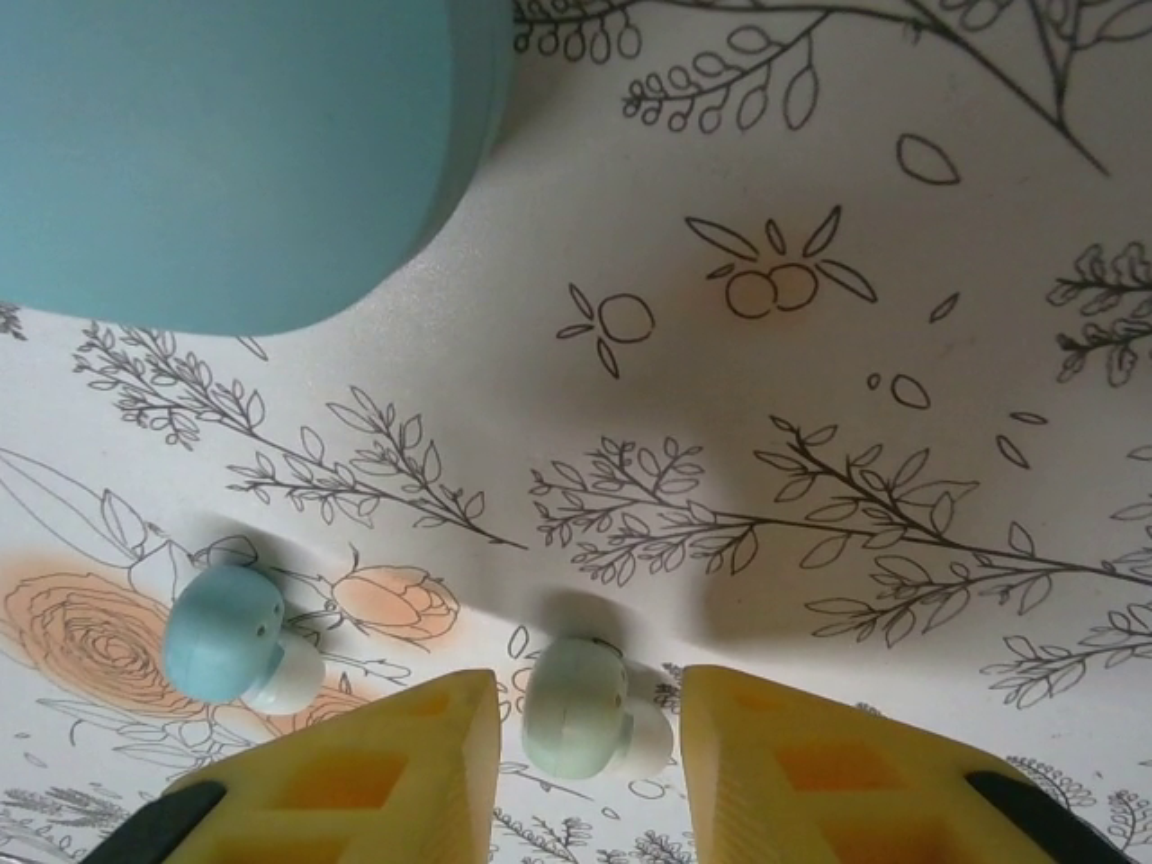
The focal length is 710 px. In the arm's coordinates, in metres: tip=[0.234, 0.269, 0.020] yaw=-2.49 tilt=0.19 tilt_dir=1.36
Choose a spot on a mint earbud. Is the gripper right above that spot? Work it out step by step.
Mint earbud: at (580, 708)
Going straight down, the gripper lands at: (590, 694)
Gap right in the picture ≈ -0.001 m
Gap up in the picture ≈ -0.002 m
Picture right, in the arm's axes = (cos(yaw), sin(yaw)) = (cos(-2.49), sin(-2.49)) = (-0.795, -0.606)
Picture up, in the arm's axes = (-sin(yaw), cos(yaw)) = (0.606, -0.795)
Move = gap right · picture right + gap up · picture up = -0.001 · (-0.795, -0.606) + (-0.002) · (0.606, -0.795) = (0.000, 0.002) m
Target = tip + move = (0.234, 0.269) + (0.000, 0.002) = (0.234, 0.271) m
Distance to move = √(0.000² + 0.002²) = 0.002 m
Lined up (within 0.02 m)? 0.002 < 0.02, so yes
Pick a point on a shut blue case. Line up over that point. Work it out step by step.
Shut blue case: at (234, 146)
Going straight down, the gripper lands at: (590, 694)
Gap right in the picture ≈ -0.020 m
Gap up in the picture ≈ 0.072 m
Picture right, in the arm's axes = (cos(yaw), sin(yaw)) = (cos(-2.49), sin(-2.49)) = (-0.795, -0.606)
Picture up, in the arm's axes = (-sin(yaw), cos(yaw)) = (0.606, -0.795)
Move = gap right · picture right + gap up · picture up = -0.020 · (-0.795, -0.606) + 0.072 · (0.606, -0.795) = (0.060, -0.045) m
Target = tip + move = (0.234, 0.269) + (0.060, -0.045) = (0.294, 0.224) m
Distance to move = √(0.060² + (-0.045)²) = 0.075 m
Already lined up (within 0.02 m)? 0.075 ≥ 0.02, so no
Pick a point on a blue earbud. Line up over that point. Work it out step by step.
Blue earbud: at (224, 634)
Going straight down, the gripper lands at: (590, 694)
Gap right in the picture ≈ -0.050 m
Gap up in the picture ≈ 0.007 m
Picture right, in the arm's axes = (cos(yaw), sin(yaw)) = (cos(-2.49), sin(-2.49)) = (-0.795, -0.606)
Picture up, in the arm's axes = (-sin(yaw), cos(yaw)) = (0.606, -0.795)
Move = gap right · picture right + gap up · picture up = -0.050 · (-0.795, -0.606) + 0.007 · (0.606, -0.795) = (0.044, 0.025) m
Target = tip + move = (0.234, 0.269) + (0.044, 0.025) = (0.278, 0.294) m
Distance to move = √(0.044² + 0.025²) = 0.051 m
Already lined up (within 0.02 m)? 0.051 ≥ 0.02, so no
